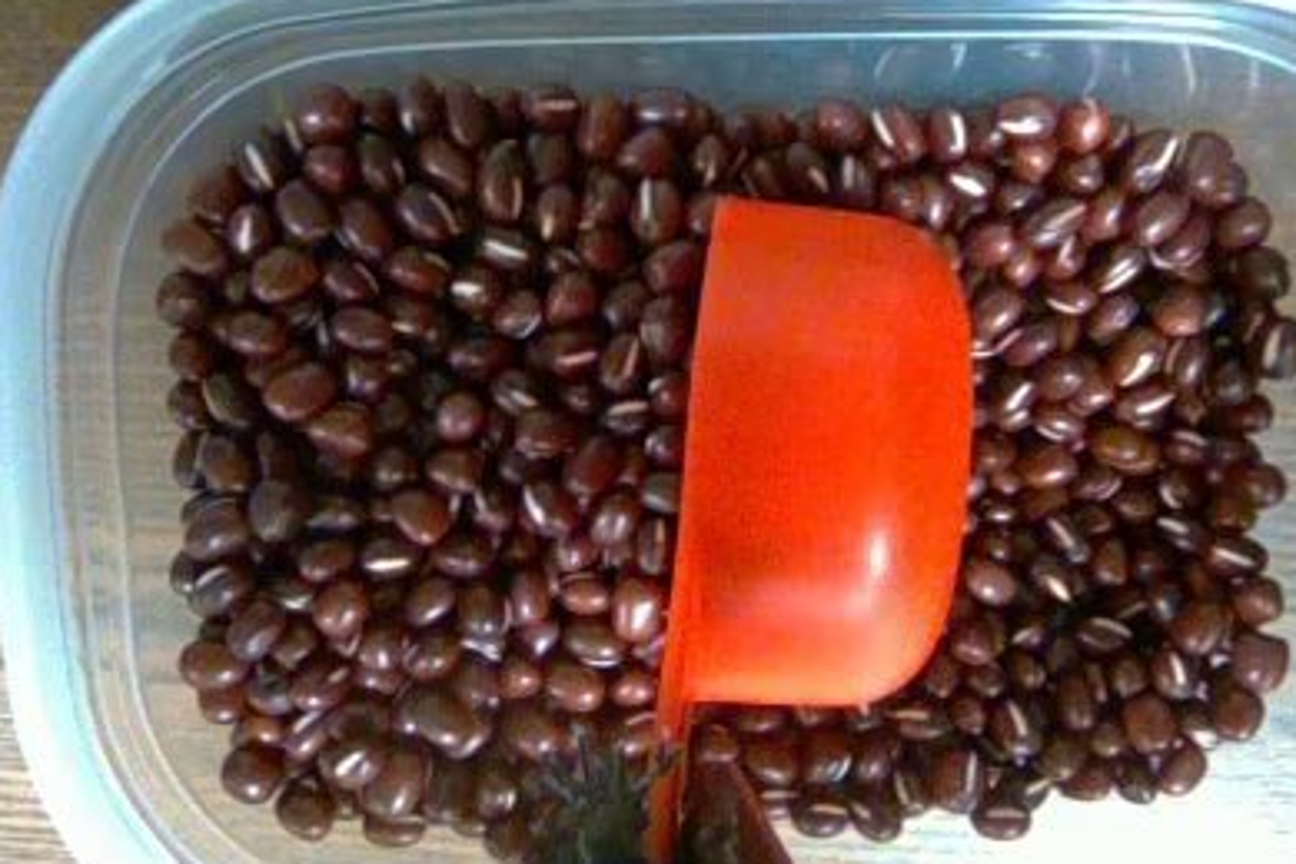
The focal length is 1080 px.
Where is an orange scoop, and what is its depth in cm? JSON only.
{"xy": [829, 423], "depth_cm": 10.6}
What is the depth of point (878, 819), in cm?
13.5
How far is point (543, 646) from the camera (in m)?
0.131
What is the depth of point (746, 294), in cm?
10.9
